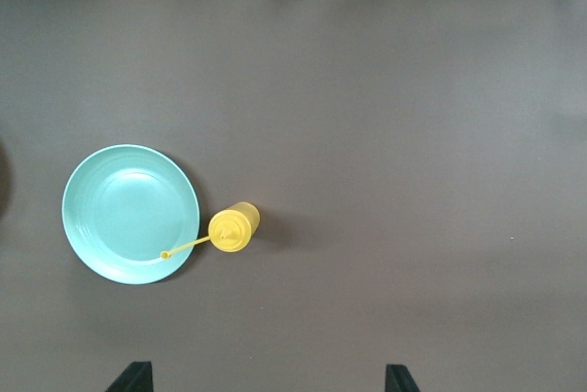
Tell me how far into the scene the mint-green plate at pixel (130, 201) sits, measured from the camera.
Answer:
578mm.
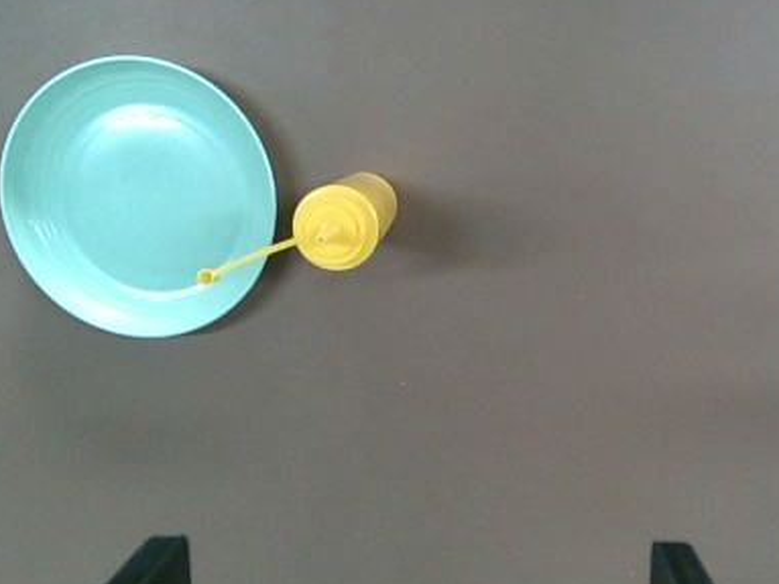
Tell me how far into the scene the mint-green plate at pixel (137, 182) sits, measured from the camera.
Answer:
570mm.
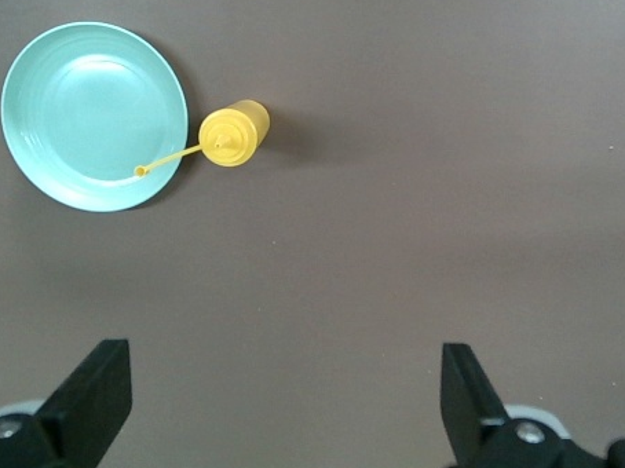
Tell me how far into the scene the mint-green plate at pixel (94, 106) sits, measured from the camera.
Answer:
571mm.
